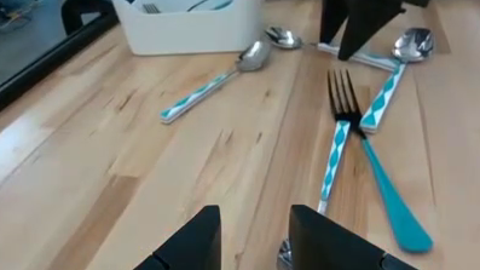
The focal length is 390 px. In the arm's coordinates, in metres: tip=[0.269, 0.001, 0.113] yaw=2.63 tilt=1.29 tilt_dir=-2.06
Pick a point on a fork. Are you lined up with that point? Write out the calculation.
Fork: pixel (348, 118)
Going straight down, the gripper lands: below the picture
Offset right in the picture ≈ 0.099 m
Offset up in the picture ≈ 0.229 m
Picture right, in the arm's axes = (cos(yaw), sin(yaw)) = (cos(2.63), sin(2.63)) = (-0.872, 0.490)
Picture up, in the arm's axes = (-sin(yaw), cos(yaw)) = (-0.490, -0.872)
Move = offset right × picture right + offset up × picture up = 0.099 × (-0.872, 0.490) + 0.229 × (-0.490, -0.872) = (-0.199, -0.151) m
New position = tip + move = (0.269, 0.001) + (-0.199, -0.151) = (0.070, -0.150) m
Length of the move = √((-0.199)² + (-0.151)²) = 0.250 m
Lined up (within 0.02 m)? 0.250 ≥ 0.02, so no
